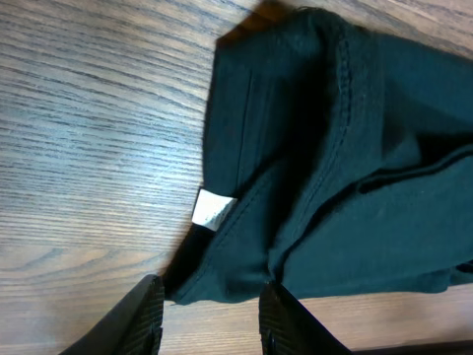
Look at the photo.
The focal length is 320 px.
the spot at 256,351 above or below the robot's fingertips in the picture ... below
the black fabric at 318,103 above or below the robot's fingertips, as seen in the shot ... above
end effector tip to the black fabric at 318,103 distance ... 0.091 m
